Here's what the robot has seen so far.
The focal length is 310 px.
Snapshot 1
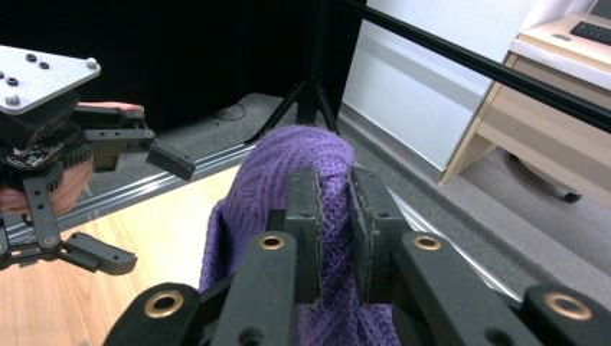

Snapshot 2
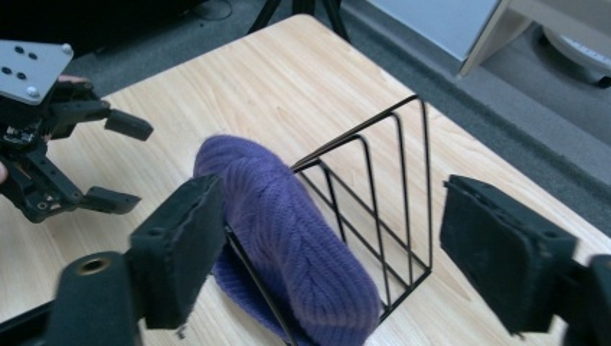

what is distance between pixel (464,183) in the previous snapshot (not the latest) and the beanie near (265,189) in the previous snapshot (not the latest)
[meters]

1.63

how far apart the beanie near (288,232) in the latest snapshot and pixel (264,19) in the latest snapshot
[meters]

1.38

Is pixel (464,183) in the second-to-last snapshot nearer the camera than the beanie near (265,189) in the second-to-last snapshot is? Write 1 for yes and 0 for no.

0

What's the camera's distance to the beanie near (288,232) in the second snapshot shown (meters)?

0.16

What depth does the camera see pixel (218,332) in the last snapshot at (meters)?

0.29

